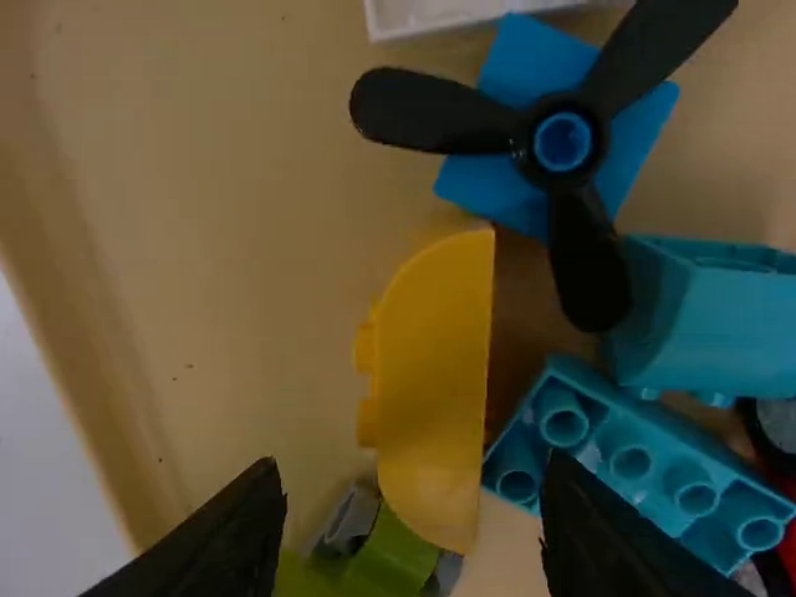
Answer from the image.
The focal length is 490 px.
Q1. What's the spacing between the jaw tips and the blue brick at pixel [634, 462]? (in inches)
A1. 1.9

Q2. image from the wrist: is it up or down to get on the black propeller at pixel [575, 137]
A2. up

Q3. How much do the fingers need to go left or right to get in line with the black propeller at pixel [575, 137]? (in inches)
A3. 1.0 right

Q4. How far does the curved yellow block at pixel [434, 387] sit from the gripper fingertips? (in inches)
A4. 0.9

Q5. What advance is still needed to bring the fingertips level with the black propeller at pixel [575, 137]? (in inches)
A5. 0.4

